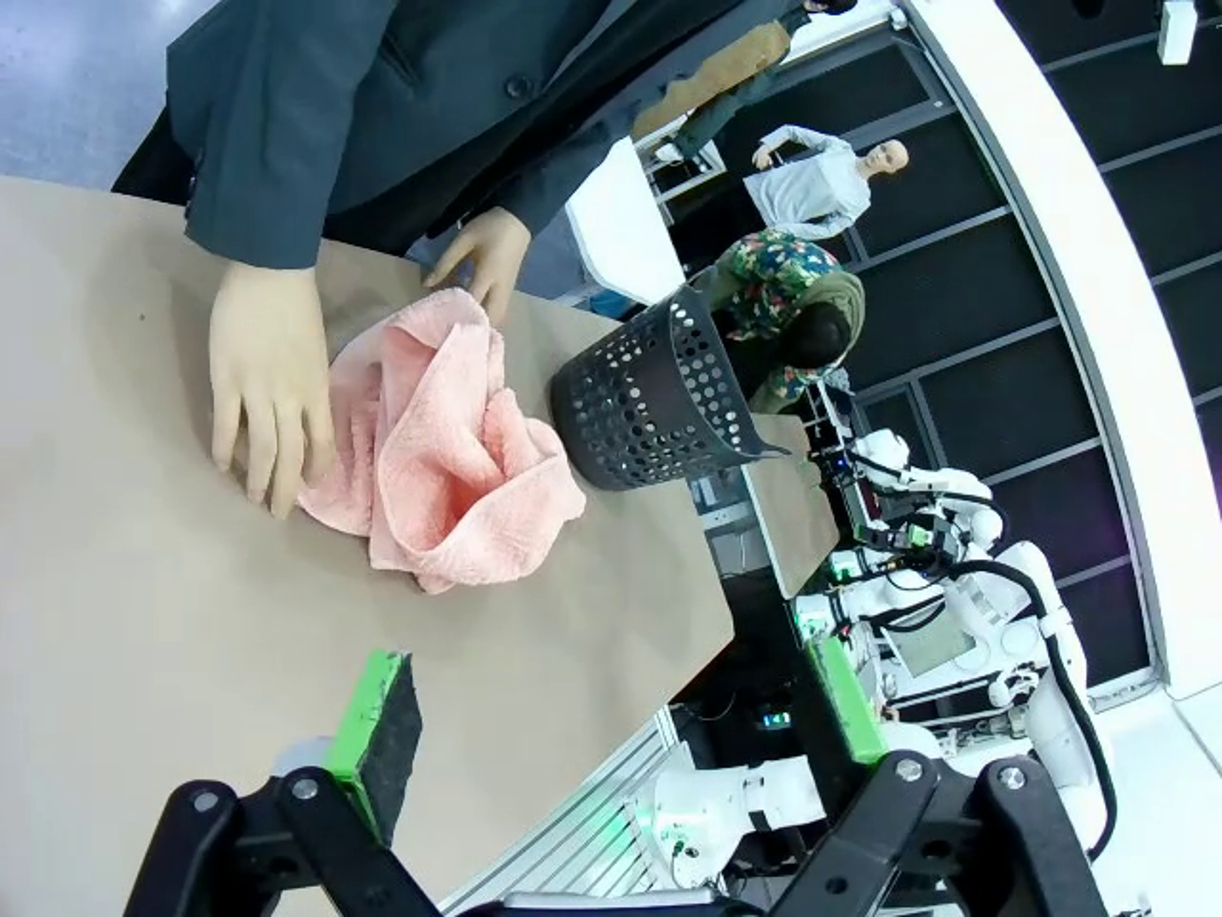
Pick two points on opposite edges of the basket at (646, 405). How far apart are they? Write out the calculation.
Real size ≈ 20.7 cm
Opposite edges: (611, 334), (690, 478)
Size in the image = √((690 − 611)² + (478 − 334)²) = 164 px
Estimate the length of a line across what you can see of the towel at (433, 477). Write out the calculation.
Real size ≈ 24.1 cm
Opposite edges: (355, 341), (493, 581)
Size in the image = √((493 − 355)² + (581 − 341)²) = 277 px
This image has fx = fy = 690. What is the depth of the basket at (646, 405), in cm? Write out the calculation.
Distance from the camera = focal length × real size ÷ size in the image = 690 × 20.7 ÷ 164 = 87.1 cm
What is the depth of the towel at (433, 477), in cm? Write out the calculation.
Distance from the camera = focal length × real size ÷ size in the image = 690 × 24.1 ÷ 277 = 60.0 cm
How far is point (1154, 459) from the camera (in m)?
3.635
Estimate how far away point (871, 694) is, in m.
2.442
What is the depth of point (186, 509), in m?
0.408
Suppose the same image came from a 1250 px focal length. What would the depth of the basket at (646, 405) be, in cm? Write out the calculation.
Distance from the camera = focal length × real size ÷ size in the image = 1250 × 20.7 ÷ 164 = 157.8 cm
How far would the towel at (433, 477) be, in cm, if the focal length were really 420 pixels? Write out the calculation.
Distance from the camera = focal length × real size ÷ size in the image = 420 × 24.1 ÷ 277 = 36.5 cm
